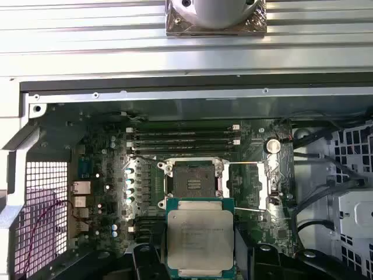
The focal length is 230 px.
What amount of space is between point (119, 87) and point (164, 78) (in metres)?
0.038

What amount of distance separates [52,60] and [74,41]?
47mm

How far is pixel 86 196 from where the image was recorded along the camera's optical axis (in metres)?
0.305

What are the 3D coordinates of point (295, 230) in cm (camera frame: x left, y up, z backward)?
(-15.1, -12.0, -31.3)

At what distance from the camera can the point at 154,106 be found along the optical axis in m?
0.268

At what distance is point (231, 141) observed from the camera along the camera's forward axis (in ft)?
1.074

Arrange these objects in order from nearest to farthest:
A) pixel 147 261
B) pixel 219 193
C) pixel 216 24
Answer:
pixel 147 261, pixel 219 193, pixel 216 24

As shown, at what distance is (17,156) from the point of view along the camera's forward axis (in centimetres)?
20.2

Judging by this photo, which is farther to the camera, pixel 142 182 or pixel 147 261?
pixel 142 182

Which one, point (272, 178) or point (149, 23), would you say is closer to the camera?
point (272, 178)

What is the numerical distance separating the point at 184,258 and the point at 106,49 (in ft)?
1.101

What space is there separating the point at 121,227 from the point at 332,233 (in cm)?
30.3

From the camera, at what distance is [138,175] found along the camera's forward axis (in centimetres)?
33.1

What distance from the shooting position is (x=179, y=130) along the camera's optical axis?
13.18 inches

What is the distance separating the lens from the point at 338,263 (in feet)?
0.321

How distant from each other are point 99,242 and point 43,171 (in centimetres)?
13.8

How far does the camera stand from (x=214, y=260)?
149mm

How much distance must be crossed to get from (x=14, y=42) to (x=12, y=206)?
0.304 m

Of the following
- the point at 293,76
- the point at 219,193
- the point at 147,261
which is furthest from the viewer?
the point at 219,193

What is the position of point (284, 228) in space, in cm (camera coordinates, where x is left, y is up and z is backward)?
(-14.0, -12.1, -32.2)

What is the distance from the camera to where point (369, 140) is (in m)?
0.269

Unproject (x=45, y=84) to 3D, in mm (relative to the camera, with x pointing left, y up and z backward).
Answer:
(116, 49, -191)

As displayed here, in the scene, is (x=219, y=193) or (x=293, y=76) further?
(x=219, y=193)
